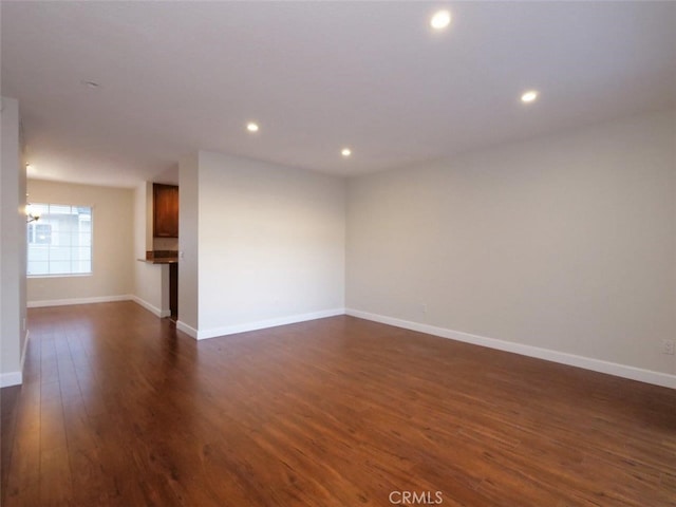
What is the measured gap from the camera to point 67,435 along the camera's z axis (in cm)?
221

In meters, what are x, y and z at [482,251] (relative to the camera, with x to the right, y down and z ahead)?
(1.85, -0.02, 4.29)

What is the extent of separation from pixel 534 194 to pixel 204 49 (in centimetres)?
361

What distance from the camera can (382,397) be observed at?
2.79 metres

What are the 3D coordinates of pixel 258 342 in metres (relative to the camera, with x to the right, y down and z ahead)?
(-1.03, 1.16, 4.32)

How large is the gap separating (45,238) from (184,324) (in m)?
4.48

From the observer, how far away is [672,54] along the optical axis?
219 cm

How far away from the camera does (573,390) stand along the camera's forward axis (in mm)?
2957

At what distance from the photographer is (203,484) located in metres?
1.76

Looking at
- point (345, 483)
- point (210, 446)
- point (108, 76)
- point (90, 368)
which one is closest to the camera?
point (345, 483)

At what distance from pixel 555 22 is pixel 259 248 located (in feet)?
13.6

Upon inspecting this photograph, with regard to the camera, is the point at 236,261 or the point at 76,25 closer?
the point at 76,25

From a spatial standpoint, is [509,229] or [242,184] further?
[242,184]

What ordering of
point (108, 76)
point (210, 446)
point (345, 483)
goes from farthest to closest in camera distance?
point (108, 76) → point (210, 446) → point (345, 483)

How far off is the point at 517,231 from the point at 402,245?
168 centimetres

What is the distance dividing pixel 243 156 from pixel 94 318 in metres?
3.89

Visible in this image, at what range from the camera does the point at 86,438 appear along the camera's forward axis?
7.10 feet

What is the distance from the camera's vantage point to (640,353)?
3162 mm

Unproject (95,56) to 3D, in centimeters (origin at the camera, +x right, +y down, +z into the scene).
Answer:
(-162, -131, 222)

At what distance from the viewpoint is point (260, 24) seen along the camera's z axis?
190cm

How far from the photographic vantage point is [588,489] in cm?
175

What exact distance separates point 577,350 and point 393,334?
2176mm

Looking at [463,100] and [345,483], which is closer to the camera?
[345,483]
